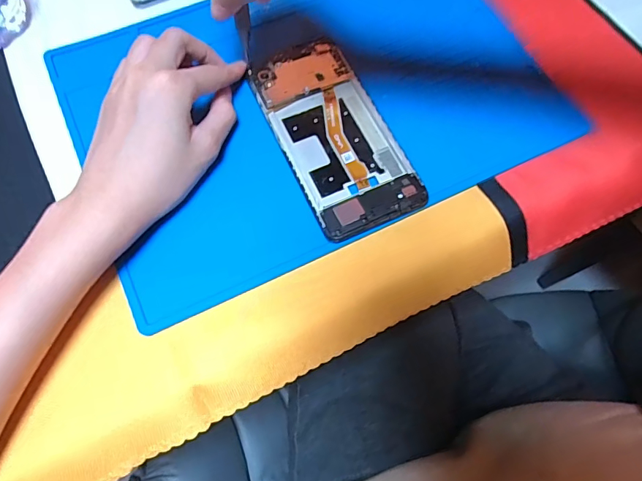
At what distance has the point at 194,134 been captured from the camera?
0.879ft

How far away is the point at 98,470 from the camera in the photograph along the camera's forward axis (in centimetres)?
24.1

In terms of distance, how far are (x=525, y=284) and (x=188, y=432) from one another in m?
1.010

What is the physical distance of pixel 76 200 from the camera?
0.787 feet

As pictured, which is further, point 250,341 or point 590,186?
point 590,186

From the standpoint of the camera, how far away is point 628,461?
0.273 m

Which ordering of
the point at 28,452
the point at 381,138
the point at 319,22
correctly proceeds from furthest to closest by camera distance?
the point at 319,22 → the point at 381,138 → the point at 28,452

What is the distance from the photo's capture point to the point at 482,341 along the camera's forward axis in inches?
17.94

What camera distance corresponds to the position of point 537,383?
0.449 metres

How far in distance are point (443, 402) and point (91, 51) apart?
39.8 cm

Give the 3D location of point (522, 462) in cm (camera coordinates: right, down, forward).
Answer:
(14.9, 16.4, 33.2)

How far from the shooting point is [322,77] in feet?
1.032

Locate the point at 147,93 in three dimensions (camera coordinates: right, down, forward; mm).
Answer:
(-96, -81, 247)

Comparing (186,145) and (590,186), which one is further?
(590,186)

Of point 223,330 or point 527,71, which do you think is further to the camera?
point 527,71

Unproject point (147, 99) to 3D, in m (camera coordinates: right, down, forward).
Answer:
(-0.096, -0.078, 0.247)

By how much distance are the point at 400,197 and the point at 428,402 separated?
7.71 inches

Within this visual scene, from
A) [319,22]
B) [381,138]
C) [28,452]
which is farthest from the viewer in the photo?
[319,22]

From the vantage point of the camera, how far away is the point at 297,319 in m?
0.263

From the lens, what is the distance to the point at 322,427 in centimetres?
38.8

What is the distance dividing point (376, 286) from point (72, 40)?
29.0cm

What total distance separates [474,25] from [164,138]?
0.251 m

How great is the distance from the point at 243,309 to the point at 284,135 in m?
0.119
